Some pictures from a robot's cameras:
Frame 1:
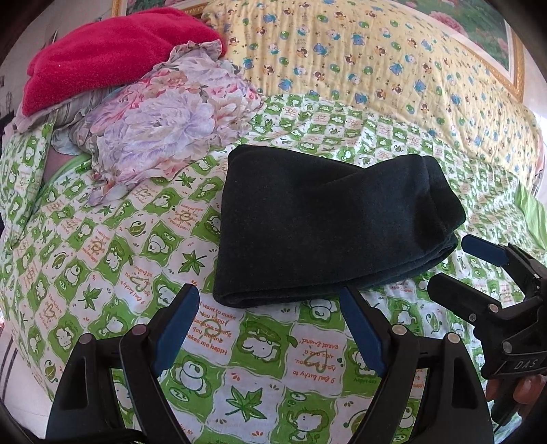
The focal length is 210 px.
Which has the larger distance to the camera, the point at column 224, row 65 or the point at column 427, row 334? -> The more distant is the point at column 224, row 65.
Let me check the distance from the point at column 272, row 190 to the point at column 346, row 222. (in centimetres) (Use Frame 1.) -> Just about 6.5cm.
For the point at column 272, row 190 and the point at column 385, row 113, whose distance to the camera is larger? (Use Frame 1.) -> I'd go with the point at column 385, row 113.
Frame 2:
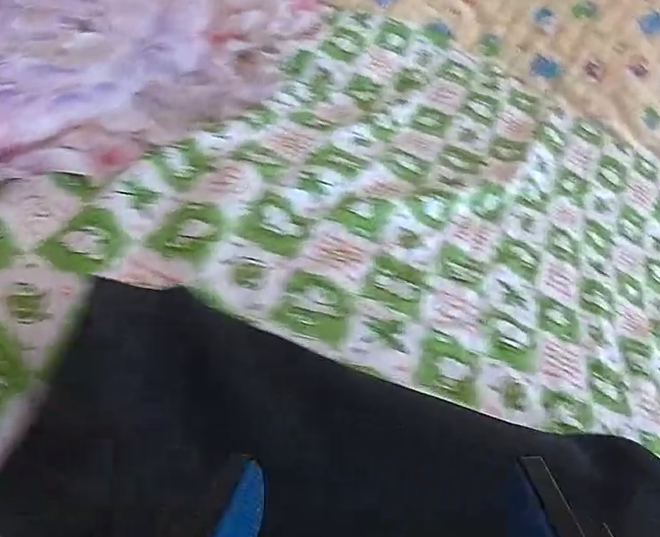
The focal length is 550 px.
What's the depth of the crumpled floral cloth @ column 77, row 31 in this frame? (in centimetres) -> Its depth is about 29.6cm.
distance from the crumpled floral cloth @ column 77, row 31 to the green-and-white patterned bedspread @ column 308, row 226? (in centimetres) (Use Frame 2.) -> Best guess: 19.8cm.
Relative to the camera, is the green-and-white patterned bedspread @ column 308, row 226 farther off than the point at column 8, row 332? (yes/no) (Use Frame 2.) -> yes
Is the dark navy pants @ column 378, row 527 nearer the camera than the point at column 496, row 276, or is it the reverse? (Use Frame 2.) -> The dark navy pants @ column 378, row 527 is the nearer one.
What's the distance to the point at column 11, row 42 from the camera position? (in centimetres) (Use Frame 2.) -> That's 26.3cm.
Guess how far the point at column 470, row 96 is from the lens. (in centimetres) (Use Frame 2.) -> 53.0cm from the camera.
